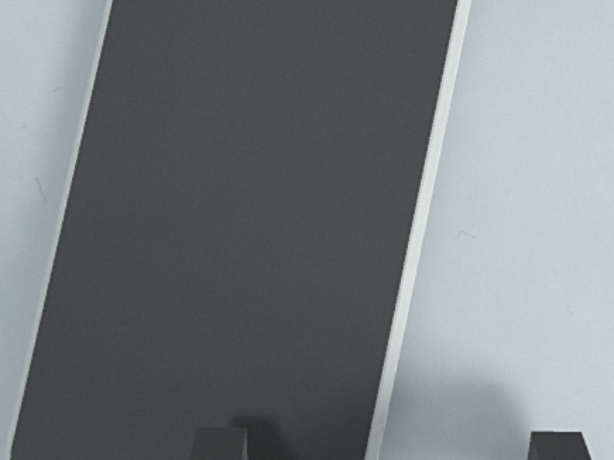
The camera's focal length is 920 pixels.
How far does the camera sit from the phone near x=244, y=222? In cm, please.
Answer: 17.2 centimetres
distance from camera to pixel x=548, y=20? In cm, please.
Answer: 17.5 centimetres
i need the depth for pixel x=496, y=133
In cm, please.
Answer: 17.4 centimetres
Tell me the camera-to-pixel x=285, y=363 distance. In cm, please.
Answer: 16.8 centimetres
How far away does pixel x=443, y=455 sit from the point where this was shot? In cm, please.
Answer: 16.9 centimetres
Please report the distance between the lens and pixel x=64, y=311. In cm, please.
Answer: 17.6 centimetres
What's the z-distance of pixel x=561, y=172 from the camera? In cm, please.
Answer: 17.1 centimetres
